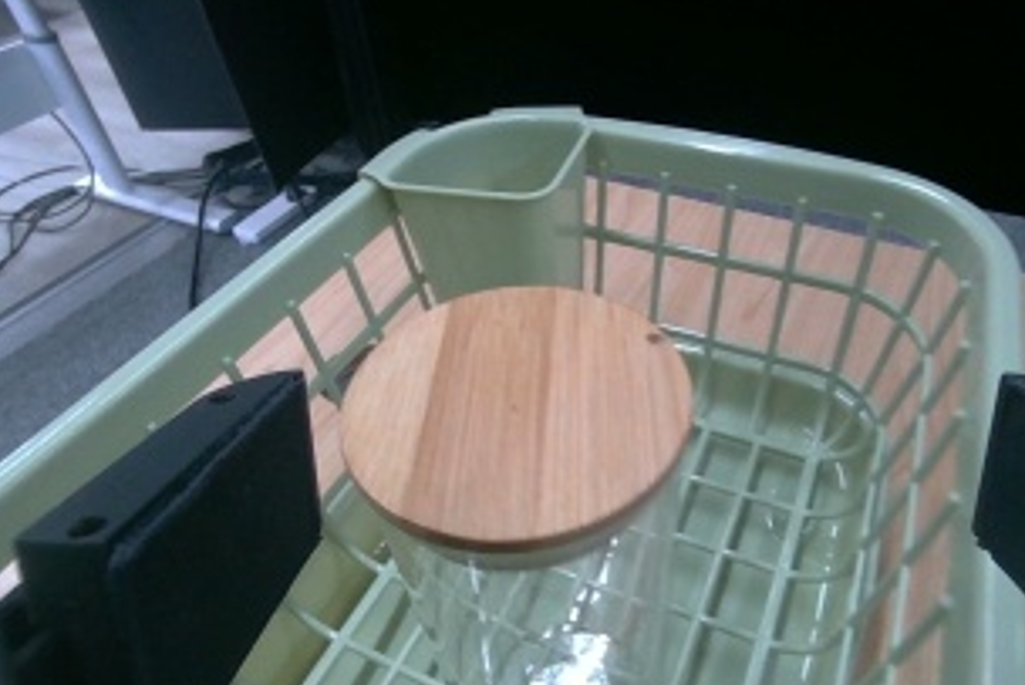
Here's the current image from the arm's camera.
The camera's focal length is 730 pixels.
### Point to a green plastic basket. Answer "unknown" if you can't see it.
(810,160)

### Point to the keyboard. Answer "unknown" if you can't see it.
unknown

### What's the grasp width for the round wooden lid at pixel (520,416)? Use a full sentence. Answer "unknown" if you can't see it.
The physical width of the round wooden lid at pixel (520,416) comes out to 6.6 centimeters.

